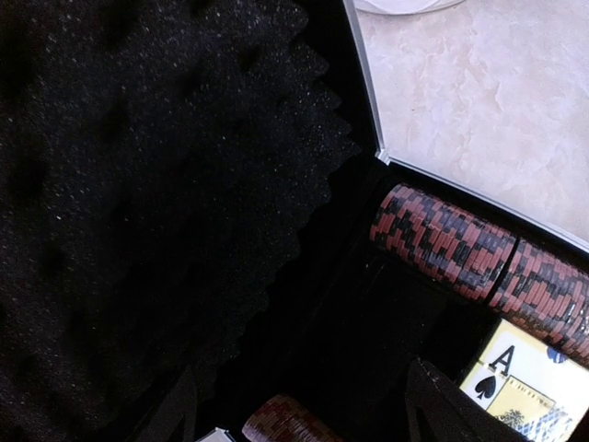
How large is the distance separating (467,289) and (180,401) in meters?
0.130

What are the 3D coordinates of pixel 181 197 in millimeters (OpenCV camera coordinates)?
(-30, -6, 83)

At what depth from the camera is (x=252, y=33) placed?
0.071m

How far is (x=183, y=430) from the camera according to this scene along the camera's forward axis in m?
0.081

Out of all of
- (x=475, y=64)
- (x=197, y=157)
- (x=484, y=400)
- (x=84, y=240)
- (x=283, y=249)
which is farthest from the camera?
(x=475, y=64)

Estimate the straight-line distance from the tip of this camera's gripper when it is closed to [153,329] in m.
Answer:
0.051

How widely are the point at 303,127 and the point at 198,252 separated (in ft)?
0.194

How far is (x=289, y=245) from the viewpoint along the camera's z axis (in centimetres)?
16.6

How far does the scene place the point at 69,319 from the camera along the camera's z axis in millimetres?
64

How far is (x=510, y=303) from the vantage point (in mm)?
121

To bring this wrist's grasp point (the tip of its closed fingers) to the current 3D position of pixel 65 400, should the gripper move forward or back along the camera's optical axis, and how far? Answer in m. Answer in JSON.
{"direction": "back", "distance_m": 0.024}

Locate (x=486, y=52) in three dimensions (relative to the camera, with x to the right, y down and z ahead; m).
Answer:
(0.148, -0.130, 0.198)

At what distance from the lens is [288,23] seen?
7.9 cm

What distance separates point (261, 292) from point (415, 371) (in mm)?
96

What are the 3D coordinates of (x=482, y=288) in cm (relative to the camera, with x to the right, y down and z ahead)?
(8.6, 3.1, 13.0)

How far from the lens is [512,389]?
107 mm

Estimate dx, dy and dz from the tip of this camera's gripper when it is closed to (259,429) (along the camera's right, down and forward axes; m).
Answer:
(-0.022, 0.065, 0.061)

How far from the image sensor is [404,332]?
6.33 inches

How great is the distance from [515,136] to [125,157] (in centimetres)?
21.6

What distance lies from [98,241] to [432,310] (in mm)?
156

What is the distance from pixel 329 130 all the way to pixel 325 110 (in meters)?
0.014

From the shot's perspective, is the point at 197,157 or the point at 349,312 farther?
the point at 349,312

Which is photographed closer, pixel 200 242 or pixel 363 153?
pixel 200 242

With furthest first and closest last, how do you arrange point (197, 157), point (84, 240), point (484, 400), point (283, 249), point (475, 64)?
point (475, 64)
point (283, 249)
point (484, 400)
point (197, 157)
point (84, 240)

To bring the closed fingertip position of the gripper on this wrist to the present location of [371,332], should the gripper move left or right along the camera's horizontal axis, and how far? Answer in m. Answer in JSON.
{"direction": "right", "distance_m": 0.040}

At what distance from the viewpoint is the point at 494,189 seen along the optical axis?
0.174 metres

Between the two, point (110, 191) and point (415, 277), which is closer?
point (110, 191)
